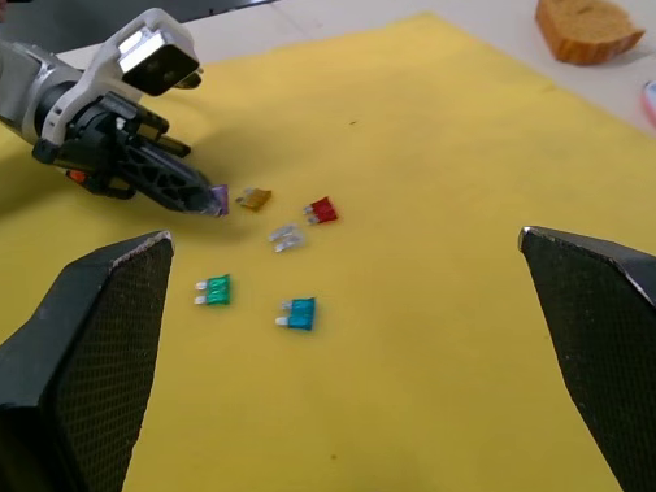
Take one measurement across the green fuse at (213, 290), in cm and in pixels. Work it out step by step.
Actual size ≈ 1.9 cm
Edges: (198, 291), (231, 289)
Size in pixels = sqrt((231 - 198)^2 + (291 - 289)^2) = 33 px
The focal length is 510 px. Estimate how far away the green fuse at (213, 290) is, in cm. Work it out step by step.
Distance = focal length * actual size / size in pixels = 510 * 1.9 / 33 = 29.4 cm
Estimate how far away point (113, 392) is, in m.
0.071
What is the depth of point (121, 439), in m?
0.074
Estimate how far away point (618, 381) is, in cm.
7.3
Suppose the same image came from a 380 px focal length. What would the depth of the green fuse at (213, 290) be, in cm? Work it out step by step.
Distance = focal length * actual size / size in pixels = 380 * 1.9 / 33 = 21.9 cm
